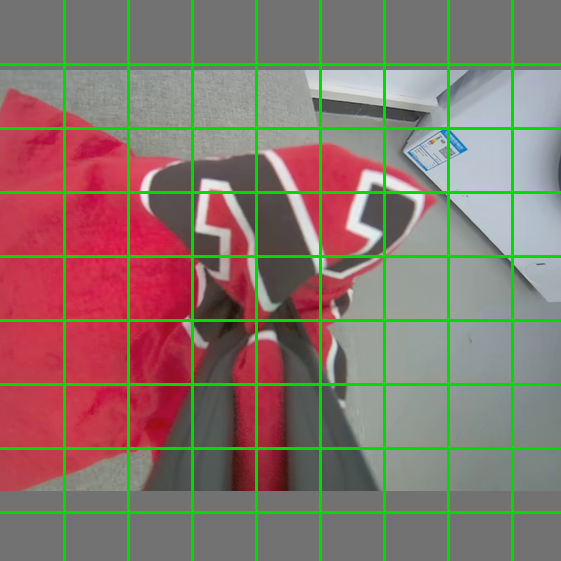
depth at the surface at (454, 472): 72.5 cm
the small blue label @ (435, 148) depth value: 75.2 cm
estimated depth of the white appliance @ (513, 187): 73.6 cm
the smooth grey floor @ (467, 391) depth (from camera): 78.3 cm
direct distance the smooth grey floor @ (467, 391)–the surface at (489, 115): 66.7 cm
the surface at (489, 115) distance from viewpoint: 63.0 cm
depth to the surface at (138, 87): 17.1 cm
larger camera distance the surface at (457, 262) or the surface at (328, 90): the surface at (457, 262)
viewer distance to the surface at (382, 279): 71.2 cm
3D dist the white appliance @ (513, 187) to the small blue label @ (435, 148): 21.5 cm
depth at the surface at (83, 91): 15.6 cm
